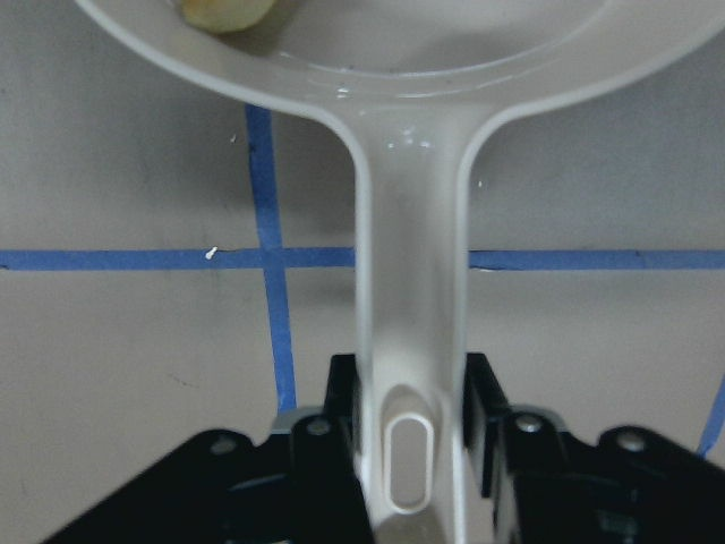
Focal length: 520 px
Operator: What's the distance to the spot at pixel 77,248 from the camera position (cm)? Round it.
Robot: 24 cm.
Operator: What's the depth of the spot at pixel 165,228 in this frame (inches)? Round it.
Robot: 9 in.
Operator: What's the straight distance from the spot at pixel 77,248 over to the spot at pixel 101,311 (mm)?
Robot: 32 mm.
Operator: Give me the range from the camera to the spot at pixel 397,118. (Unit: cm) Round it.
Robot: 16 cm.
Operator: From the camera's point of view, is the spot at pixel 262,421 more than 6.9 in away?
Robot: Yes.
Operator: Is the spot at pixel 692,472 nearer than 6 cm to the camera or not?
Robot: No.
